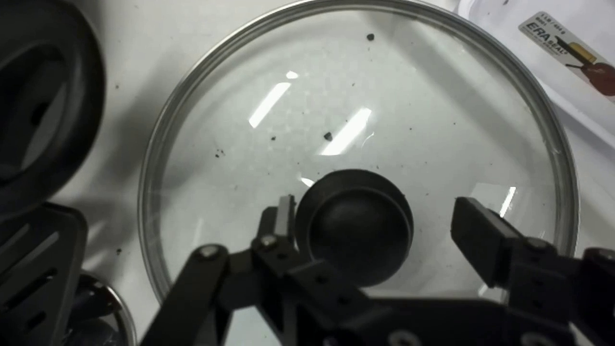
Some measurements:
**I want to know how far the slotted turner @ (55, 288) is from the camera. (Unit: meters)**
0.180 meters

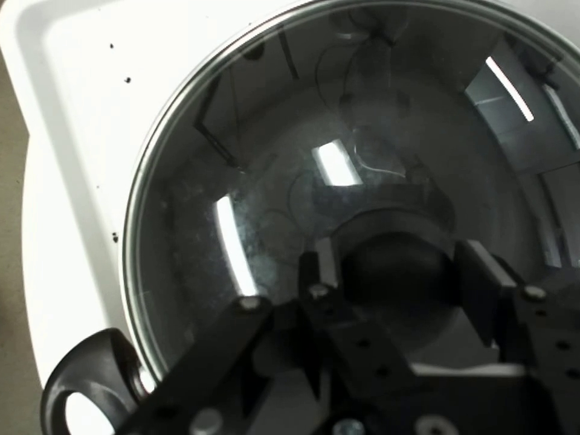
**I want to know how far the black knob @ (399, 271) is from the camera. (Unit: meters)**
0.157 meters

